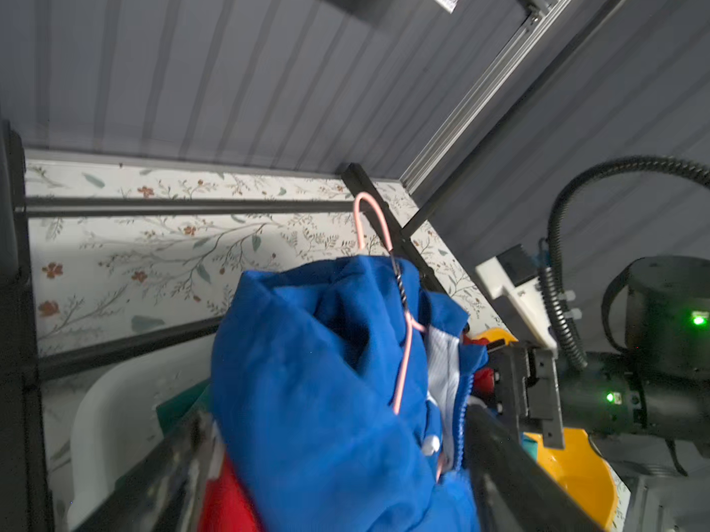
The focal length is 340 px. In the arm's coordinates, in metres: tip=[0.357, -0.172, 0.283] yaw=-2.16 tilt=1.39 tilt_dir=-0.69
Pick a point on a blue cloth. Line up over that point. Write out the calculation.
Blue cloth: at (333, 465)
Where the gripper would land: (230, 509)
Gap right in the image ≈ 0.035 m
Gap up in the image ≈ 0.014 m
Image right, in the arm's axes = (cos(yaw), sin(yaw)) = (cos(-2.16), sin(-2.16)) = (-0.556, -0.831)
Image up, in the arm's axes = (-sin(yaw), cos(yaw)) = (0.831, -0.556)
Move = gap right × image right + gap up × image up = 0.035 × (-0.556, -0.831) + 0.014 × (0.831, -0.556) = (-0.008, -0.037) m
Target = tip + move = (0.357, -0.172) + (-0.008, -0.037) = (0.349, -0.209) m
Length of the move = √((-0.008)² + (-0.037)²) = 0.038 m
Lined up before the move (within 0.02 m)? 0.038 ≥ 0.02, so no
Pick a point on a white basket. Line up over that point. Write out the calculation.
White basket: at (155, 378)
Where the gripper would land: (230, 509)
Gap right in the image ≈ -0.048 m
Gap up in the image ≈ 0.080 m
Image right, in the arm's axes = (cos(yaw), sin(yaw)) = (cos(-2.16), sin(-2.16)) = (-0.556, -0.831)
Image up, in the arm's axes = (-sin(yaw), cos(yaw)) = (0.831, -0.556)
Move = gap right × image right + gap up × image up = -0.048 × (-0.556, -0.831) + 0.080 × (0.831, -0.556) = (0.093, -0.005) m
Target = tip + move = (0.357, -0.172) + (0.093, -0.005) = (0.450, -0.177) m
Length of the move = √(0.093² + (-0.005)²) = 0.093 m
Lined up before the move (within 0.02 m)? 0.093 ≥ 0.02, so no
